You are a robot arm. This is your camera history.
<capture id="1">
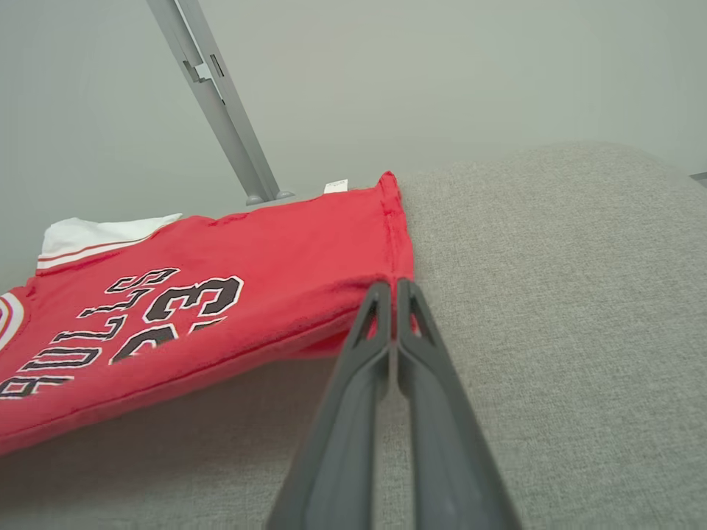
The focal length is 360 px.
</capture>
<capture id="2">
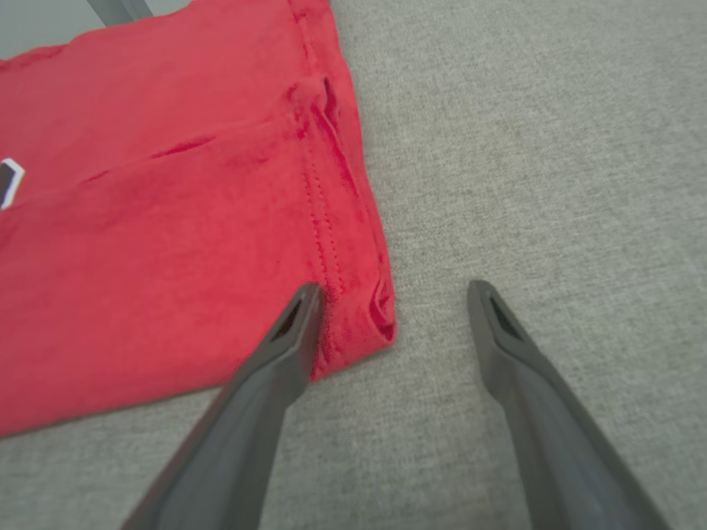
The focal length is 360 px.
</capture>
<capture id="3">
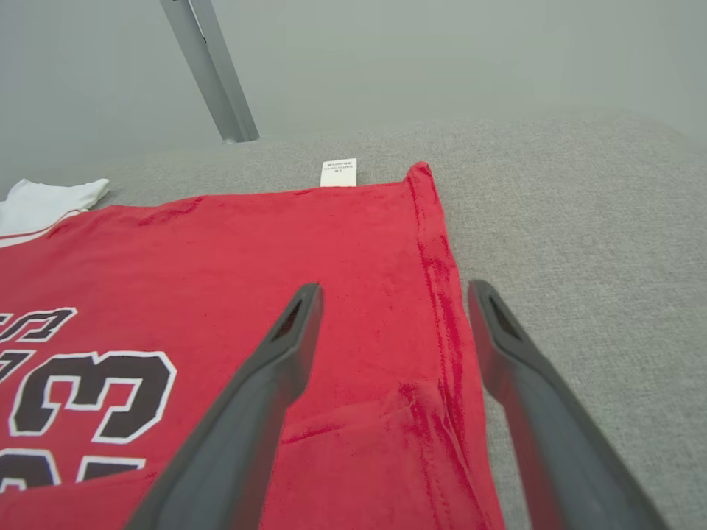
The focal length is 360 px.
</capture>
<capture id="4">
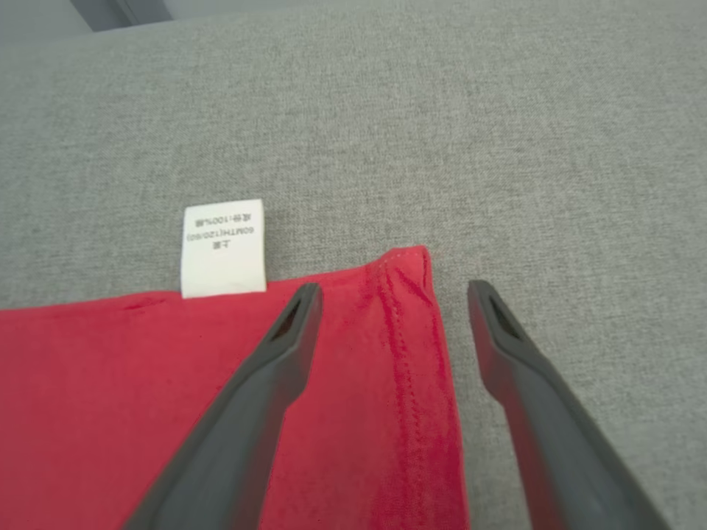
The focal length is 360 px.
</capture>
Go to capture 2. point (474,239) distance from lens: 107 mm.
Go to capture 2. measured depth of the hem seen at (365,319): 94 mm.
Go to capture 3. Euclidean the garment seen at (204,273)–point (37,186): 263 mm.
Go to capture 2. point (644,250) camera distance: 96 mm.
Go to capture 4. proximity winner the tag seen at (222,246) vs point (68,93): The tag seen at (222,246).
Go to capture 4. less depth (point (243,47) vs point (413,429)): Point (413,429).
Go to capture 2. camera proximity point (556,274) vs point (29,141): Point (556,274).
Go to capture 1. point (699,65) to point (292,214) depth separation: 197 mm.
